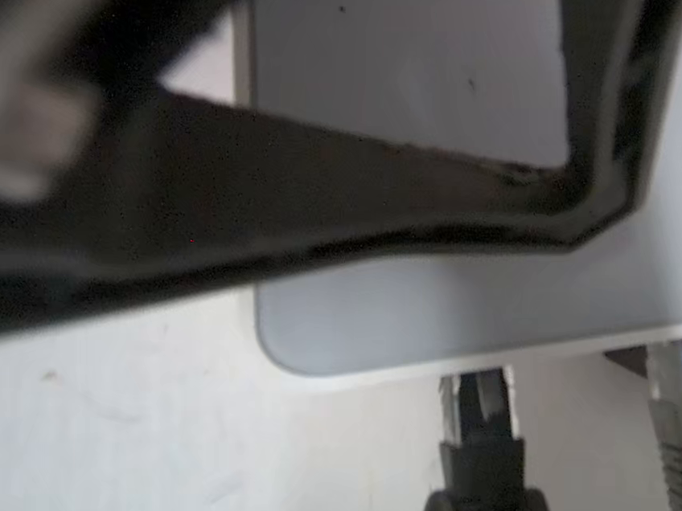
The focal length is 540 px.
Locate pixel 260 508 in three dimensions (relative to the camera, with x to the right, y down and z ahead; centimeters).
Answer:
(-1.6, 5.3, 13.7)

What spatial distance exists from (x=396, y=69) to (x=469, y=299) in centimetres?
4.0

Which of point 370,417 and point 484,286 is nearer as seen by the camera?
point 484,286

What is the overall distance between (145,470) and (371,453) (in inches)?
1.93

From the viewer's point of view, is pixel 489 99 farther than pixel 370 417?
No

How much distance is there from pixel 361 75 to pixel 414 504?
0.335 ft

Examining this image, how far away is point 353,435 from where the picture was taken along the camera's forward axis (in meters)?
0.14

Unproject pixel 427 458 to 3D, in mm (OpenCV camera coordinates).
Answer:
(24, 50, 147)

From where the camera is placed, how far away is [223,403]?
0.14 m

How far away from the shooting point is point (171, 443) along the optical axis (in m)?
0.14

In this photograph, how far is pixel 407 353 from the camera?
8.7 centimetres

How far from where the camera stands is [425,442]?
0.484 ft

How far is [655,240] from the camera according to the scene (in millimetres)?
90

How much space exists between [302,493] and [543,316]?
7.8 cm

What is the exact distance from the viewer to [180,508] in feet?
0.44

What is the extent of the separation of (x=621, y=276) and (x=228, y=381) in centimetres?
9.3

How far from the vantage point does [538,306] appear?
0.09 m

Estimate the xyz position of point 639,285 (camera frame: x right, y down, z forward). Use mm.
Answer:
(53, 6, 89)

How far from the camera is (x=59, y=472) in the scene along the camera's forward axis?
0.430ft
